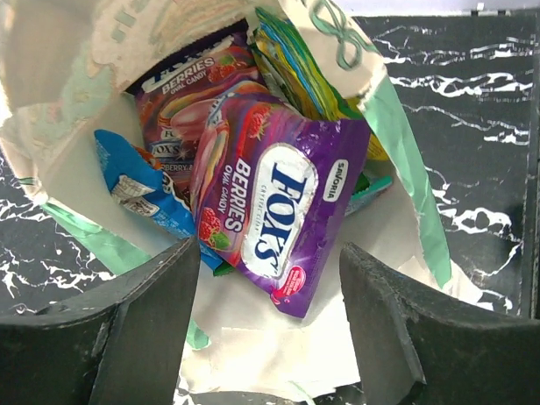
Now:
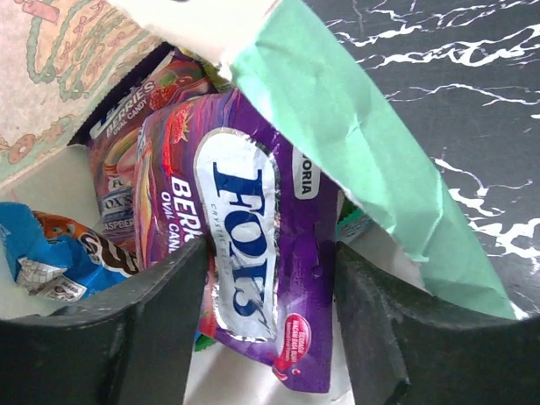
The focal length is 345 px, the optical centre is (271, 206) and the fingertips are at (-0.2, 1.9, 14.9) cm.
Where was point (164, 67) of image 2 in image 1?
[224, 49]
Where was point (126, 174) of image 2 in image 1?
[177, 129]
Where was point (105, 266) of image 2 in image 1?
[174, 195]
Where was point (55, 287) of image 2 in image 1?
[136, 202]
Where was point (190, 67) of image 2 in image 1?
[245, 55]
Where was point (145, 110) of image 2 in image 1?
[203, 80]
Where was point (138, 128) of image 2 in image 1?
[194, 94]
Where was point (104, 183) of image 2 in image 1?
[158, 131]
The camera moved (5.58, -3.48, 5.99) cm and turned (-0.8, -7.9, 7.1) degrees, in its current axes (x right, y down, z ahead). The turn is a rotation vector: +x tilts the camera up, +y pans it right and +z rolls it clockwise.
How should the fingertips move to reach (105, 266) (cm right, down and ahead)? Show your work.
Match in image 1: (174, 195)
Lens distortion: small
Without the rotation = (174, 195) rotated by (0.8, 7.9, -7.1) degrees = (223, 199)
Shift in x = 223 - 105 = 118 px
Pixels from centre = 223 - 271 = -48 px
Depth = (focal length · move right - pixels from centre · move ahead) / shift = (345 · 5.58 - (-48) · 5.99) / 118 = (1925.1 - (-287.52)) / 118 = 2212.62 / 118 = 18.8 cm
Right of the camera = (x - centre x) · depth / focal length = (105 - 271) · 18.8 / 345 = -9.0 cm
Down from the camera = (y - centre y) · depth / focal length = (266 - 206) · 18.8 / 345 = 3.3 cm
Offset = (right, down, depth) - fingertips = (-9.0, 3.3, 18.8) - (-0.2, 1.9, 14.9) = (-8.8, 1.4, 3.9) cm
Between the fingers? no
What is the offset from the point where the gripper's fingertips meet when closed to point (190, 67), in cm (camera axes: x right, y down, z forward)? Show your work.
Match in image 1: (245, 55)
Lens distortion: small
Without the rotation = (245, 55) rotated by (0.8, 7.9, -7.1) degrees = (274, 51)
Shift in x = 274 - 190 = 84 px
Pixels from centre = 274 - 271 = 3 px
Depth = (focal length · move right - pixels from centre · move ahead) / shift = (345 · 5.58 - 3 · 5.99) / 84 = (1925.1 - 17.97) / 84 = 1907.13 / 84 = 22.7 cm
Right of the camera = (x - centre x) · depth / focal length = (190 - 271) · 22.7 / 345 = -5.3 cm
Down from the camera = (y - centre y) · depth / focal length = (67 - 206) · 22.7 / 345 = -9.1 cm
Offset = (right, down, depth) - fingertips = (-5.3, -9.1, 22.7) - (-0.2, 1.9, 14.9) = (-5.1, -11.0, 7.8) cm
Between the fingers? no
